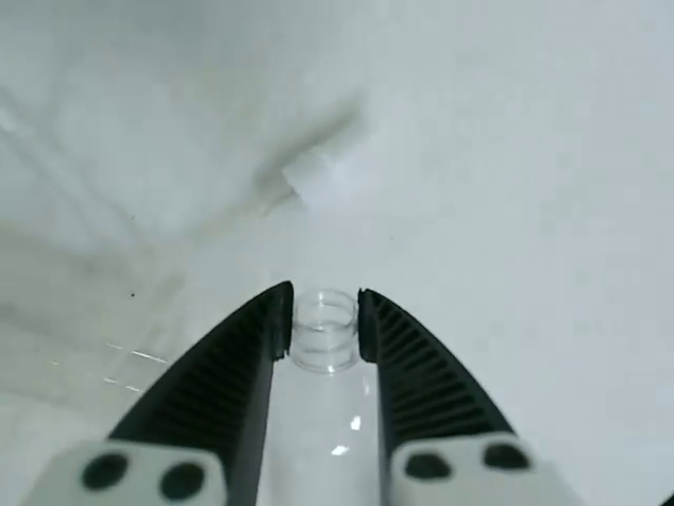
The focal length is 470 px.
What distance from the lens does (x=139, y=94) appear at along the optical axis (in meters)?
0.167

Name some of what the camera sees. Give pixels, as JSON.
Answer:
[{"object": "open-necked bottle", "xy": [323, 343]}]

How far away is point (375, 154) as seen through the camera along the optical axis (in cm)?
18.7

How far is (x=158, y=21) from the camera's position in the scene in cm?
16.0

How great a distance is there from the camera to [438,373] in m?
0.104

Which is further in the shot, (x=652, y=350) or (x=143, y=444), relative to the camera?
(x=652, y=350)

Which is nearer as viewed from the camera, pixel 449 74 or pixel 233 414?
pixel 233 414

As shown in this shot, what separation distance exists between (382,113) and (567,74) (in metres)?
0.075

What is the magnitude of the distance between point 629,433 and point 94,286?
28.6 centimetres

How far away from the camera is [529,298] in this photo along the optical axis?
0.225 m

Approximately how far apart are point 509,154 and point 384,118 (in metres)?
0.055

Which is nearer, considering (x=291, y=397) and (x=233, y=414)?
(x=233, y=414)

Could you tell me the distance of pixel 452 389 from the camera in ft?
0.324

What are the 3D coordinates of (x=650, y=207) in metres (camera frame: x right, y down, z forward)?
(0.139, -0.021, 0.218)

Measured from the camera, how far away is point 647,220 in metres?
0.221

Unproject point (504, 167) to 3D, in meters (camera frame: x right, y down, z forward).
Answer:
(0.066, -0.036, 0.198)

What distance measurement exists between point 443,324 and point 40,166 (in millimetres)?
177

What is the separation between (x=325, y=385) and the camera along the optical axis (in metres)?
0.224
